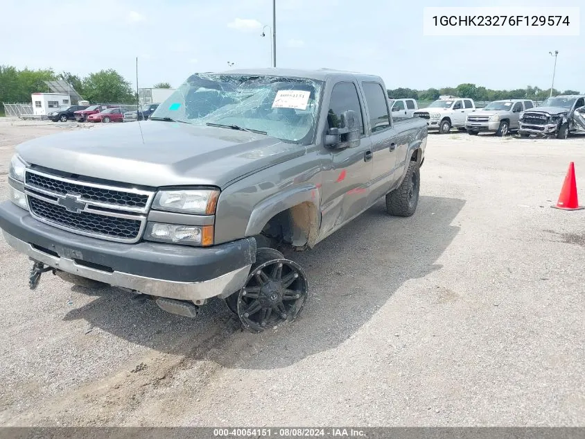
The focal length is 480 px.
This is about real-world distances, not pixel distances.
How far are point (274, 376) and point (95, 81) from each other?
259 feet

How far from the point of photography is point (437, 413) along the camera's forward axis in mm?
2769

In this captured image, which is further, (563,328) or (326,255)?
(326,255)

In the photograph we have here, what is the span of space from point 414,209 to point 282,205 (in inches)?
172

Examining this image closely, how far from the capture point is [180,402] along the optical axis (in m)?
2.86

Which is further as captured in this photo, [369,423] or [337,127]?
[337,127]

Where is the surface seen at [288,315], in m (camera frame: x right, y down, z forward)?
(-0.03, 0.75, 3.76)

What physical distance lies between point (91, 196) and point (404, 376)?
2320mm

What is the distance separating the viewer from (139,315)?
3886mm

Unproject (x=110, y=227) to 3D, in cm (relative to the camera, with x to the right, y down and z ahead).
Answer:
(-115, 5, 302)

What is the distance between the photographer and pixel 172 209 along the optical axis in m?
2.85

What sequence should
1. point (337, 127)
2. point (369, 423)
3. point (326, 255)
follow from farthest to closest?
point (326, 255) → point (337, 127) → point (369, 423)

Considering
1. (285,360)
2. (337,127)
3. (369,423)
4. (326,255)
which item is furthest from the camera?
(326,255)

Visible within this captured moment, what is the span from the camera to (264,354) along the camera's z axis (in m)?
3.38

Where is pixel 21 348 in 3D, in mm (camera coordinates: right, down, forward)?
(-1904, 907, 3369)

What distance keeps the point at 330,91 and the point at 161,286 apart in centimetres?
242

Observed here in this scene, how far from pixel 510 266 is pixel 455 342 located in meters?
1.98

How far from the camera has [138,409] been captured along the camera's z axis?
9.15 feet

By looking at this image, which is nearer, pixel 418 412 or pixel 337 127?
pixel 418 412

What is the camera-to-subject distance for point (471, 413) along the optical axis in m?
2.76

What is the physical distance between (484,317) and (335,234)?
8.39 feet

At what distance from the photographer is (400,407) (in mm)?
2824

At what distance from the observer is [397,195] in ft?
22.5
